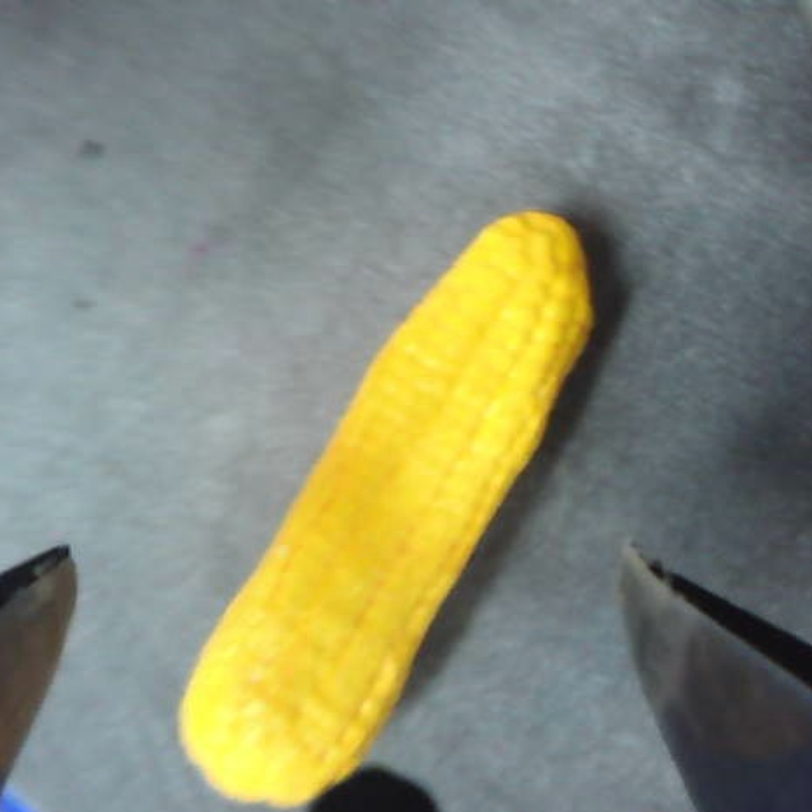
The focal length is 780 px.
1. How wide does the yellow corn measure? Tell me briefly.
Maybe 1.5 inches.
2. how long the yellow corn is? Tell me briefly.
Maybe 5.3 inches.
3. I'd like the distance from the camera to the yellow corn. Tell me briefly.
Roughly 6.1 inches from the viewpoint.
